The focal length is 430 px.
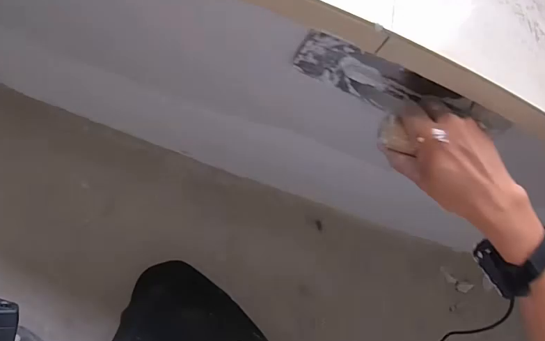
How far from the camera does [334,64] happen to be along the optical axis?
414mm

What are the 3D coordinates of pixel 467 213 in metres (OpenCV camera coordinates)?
(0.181, 0.042, 0.367)

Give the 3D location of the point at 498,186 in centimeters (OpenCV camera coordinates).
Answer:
(20.4, 1.8, 34.8)

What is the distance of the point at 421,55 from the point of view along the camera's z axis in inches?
13.61

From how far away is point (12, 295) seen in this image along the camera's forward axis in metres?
0.656

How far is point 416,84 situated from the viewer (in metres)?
0.421

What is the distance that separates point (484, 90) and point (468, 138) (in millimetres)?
49

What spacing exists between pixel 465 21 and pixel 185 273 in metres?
0.514

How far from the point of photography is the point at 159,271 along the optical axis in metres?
0.632

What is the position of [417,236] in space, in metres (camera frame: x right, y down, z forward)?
(0.309, 0.142, 0.868)

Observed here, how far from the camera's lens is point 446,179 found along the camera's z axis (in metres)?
0.366

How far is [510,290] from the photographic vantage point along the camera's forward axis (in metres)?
0.379

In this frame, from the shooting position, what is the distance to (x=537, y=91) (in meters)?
0.365

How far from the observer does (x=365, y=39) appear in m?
0.346
